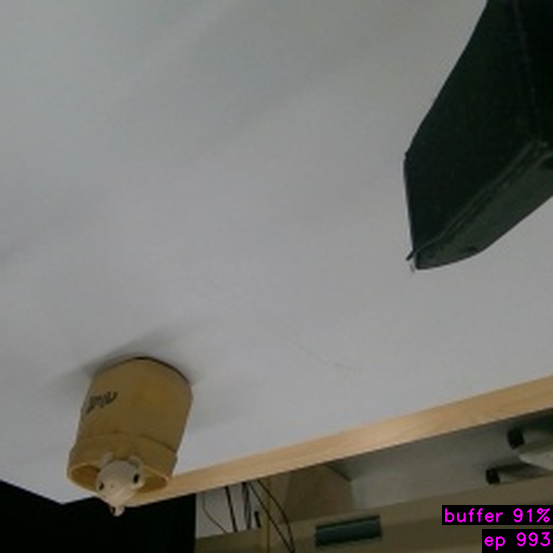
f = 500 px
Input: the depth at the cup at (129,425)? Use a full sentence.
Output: The z-distance from the camera to the cup at (129,425) is 13.3 in.
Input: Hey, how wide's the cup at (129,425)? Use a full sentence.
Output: The width across the cup at (129,425) works out to 2.9 in.
